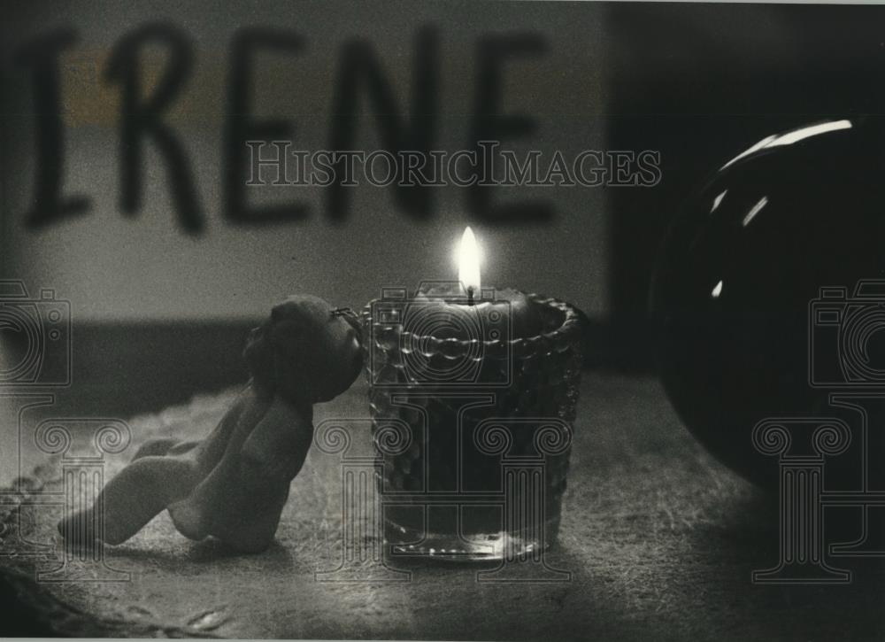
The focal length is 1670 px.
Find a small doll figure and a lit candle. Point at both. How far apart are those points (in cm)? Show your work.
Small doll figure: at (242, 439), depth ≈ 43.2 cm
Lit candle: at (481, 296), depth ≈ 43.2 cm
Offset across the image ≈ 7.3 cm
Depth offset = 43.2 - 43.2 = 0.0 cm
Distance = √(offset across the image² + depth offset²) = √(7.3² + 0.0²) = 7.3 cm
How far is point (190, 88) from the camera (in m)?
0.44
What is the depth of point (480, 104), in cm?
43.6
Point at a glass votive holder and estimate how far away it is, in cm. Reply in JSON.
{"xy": [471, 423], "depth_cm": 43.1}
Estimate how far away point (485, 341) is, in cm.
43.0
